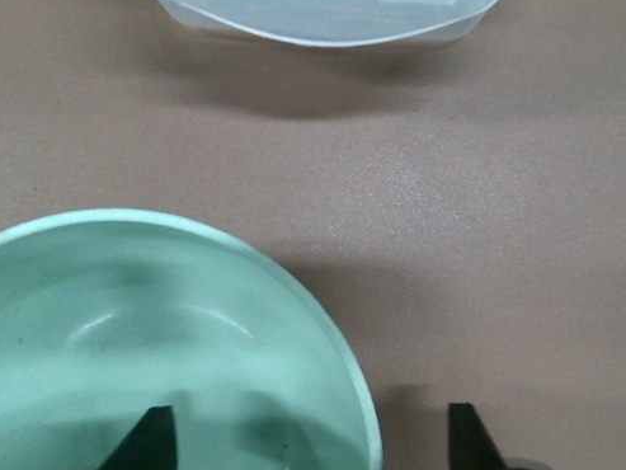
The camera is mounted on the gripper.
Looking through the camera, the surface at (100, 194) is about 6.9 inches away.
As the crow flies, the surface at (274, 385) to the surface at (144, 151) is 3.6 inches.
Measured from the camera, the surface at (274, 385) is 6.6 inches away.
